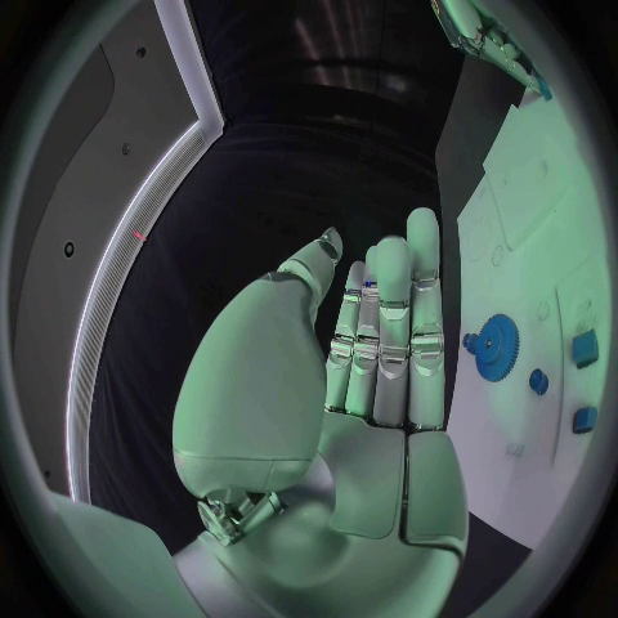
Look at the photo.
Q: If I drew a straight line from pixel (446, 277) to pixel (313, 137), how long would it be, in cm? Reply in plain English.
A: Pixel (446, 277) and pixel (313, 137) sit about 104 cm from each other.
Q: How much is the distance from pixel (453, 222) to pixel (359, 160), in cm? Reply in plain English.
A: The Euclidean distance from pixel (453, 222) to pixel (359, 160) measures 72 cm.
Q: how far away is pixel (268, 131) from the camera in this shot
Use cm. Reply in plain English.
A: As far as I can tell, pixel (268, 131) is 97 cm from the camera.
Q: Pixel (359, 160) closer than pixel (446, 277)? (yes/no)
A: No
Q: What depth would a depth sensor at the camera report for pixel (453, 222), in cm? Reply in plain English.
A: Pixel (453, 222) is at a depth of 28 cm.
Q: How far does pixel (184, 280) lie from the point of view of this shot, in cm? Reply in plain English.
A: Pixel (184, 280) is at a depth of 71 cm.
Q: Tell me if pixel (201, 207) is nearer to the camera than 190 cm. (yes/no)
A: Yes
